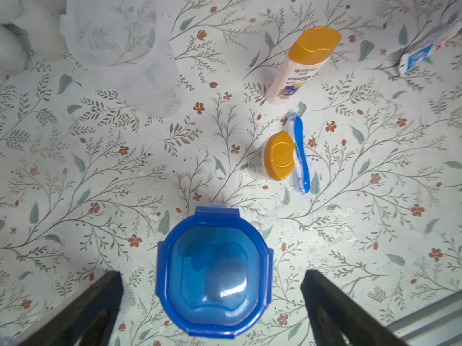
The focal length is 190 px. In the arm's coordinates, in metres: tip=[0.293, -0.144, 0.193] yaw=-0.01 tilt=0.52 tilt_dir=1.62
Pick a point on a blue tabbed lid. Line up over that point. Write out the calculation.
Blue tabbed lid: pixel (215, 254)
Going straight down, the gripper lands at: (220, 250)
Error right in the picture ≈ -0.003 m
Error up in the picture ≈ -0.002 m
Picture right, in the arm's axes = (cos(yaw), sin(yaw)) = (cos(-0.01), sin(-0.01)) = (1.000, -0.010)
Picture up, in the arm's axes = (-sin(yaw), cos(yaw)) = (0.010, 1.000)
Move = error right * picture right + error up * picture up = -0.003 * (1.000, -0.010) + (-0.002) * (0.010, 1.000) = (-0.003, -0.002) m
New position = tip + move = (0.293, -0.144) + (-0.003, -0.002) = (0.290, -0.146) m
Length of the move = sqrt((-0.003)^2 + (-0.002)^2) = 0.004 m
Lined up before the move (within 0.02 m)? 0.004 < 0.02, so yes
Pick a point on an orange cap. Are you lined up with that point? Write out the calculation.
Orange cap: pixel (315, 45)
Going straight down, the gripper lands at: (220, 250)
Error right in the picture ≈ 0.087 m
Error up in the picture ≈ 0.164 m
Picture right, in the arm's axes = (cos(yaw), sin(yaw)) = (cos(-0.01), sin(-0.01)) = (1.000, -0.010)
Picture up, in the arm's axes = (-sin(yaw), cos(yaw)) = (0.010, 1.000)
Move = error right * picture right + error up * picture up = 0.087 * (1.000, -0.010) + 0.164 * (0.010, 1.000) = (0.089, 0.163) m
New position = tip + move = (0.293, -0.144) + (0.089, 0.163) = (0.382, 0.019) m
Length of the move = sqrt(0.089^2 + 0.163^2) = 0.186 m
Lined up (within 0.02 m)? 0.186 >= 0.02, so no
